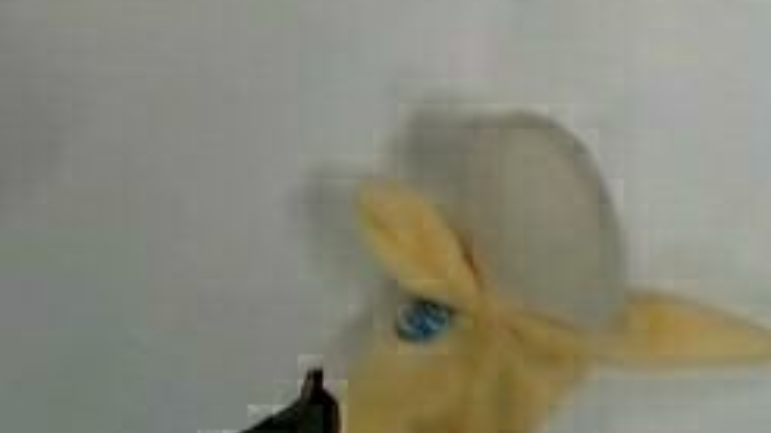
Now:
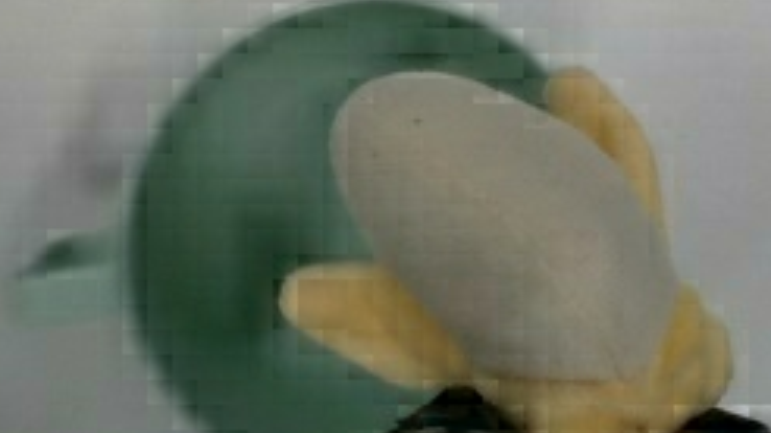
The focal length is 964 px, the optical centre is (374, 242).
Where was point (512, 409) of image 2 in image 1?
moved
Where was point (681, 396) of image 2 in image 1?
moved
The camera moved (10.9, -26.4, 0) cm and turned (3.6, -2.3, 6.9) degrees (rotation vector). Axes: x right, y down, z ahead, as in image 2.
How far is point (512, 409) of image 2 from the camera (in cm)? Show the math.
Same point in image 1: it moved, so can't triangulate
Depth by eye ≈ 16.7 cm
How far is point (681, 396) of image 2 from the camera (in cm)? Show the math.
Same point in image 1: it moved, so can't triangulate
Depth by eye ≈ 16.8 cm
